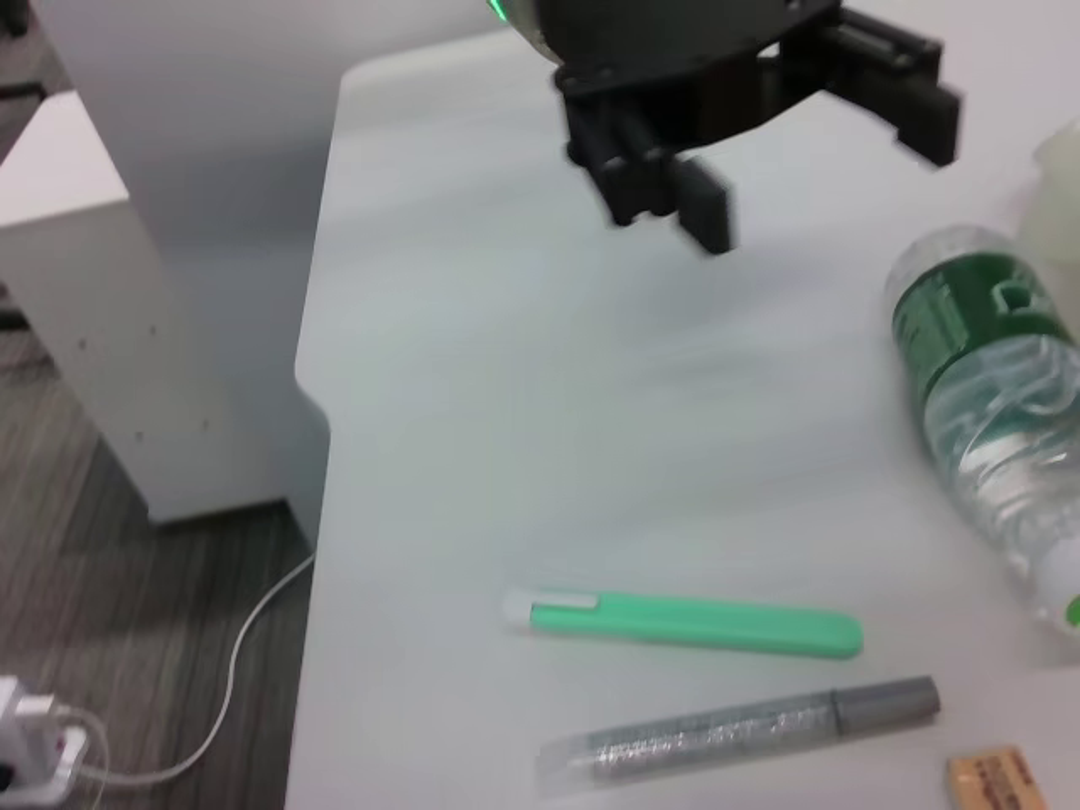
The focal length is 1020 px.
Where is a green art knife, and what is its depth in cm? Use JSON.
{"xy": [692, 625], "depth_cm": 36.3}
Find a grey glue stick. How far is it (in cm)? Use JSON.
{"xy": [743, 733], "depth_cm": 32.8}
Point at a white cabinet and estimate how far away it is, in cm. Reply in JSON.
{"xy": [154, 336], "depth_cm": 137.7}
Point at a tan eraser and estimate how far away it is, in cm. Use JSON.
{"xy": [1003, 780], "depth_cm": 30.0}
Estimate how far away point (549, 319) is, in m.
0.525
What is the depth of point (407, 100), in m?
0.757
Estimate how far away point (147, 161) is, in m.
0.871
